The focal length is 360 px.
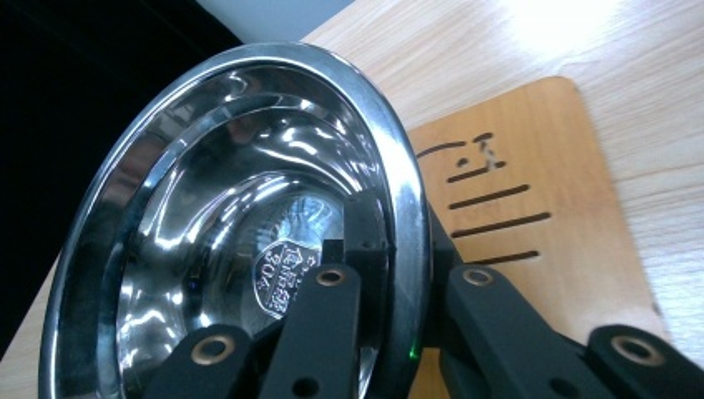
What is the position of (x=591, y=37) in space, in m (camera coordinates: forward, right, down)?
(0.171, 0.116, -0.078)

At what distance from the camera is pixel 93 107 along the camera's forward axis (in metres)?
1.096

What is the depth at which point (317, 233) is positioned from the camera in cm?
16.9

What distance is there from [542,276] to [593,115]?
0.245 ft

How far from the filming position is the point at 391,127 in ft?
0.299

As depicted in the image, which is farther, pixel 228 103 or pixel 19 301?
pixel 19 301

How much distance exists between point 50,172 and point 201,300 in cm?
111.9

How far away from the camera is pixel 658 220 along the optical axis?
121mm

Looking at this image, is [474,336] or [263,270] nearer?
[474,336]

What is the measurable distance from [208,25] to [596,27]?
146.4 cm

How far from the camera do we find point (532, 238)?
0.142 meters

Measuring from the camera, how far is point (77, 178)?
1.047 m

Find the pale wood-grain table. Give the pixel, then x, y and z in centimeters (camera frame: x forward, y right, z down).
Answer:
(464, 50), at (22.2, 7.0, -9.3)

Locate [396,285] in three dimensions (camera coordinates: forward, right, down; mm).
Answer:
(79, 10, 18)

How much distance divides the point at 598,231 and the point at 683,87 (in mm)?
66

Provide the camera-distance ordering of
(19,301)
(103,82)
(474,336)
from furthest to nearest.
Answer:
(103,82), (19,301), (474,336)

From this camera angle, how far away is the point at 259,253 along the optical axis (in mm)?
180

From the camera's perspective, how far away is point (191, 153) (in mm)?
182

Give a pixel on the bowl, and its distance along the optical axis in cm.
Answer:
(249, 225), 18.6 cm
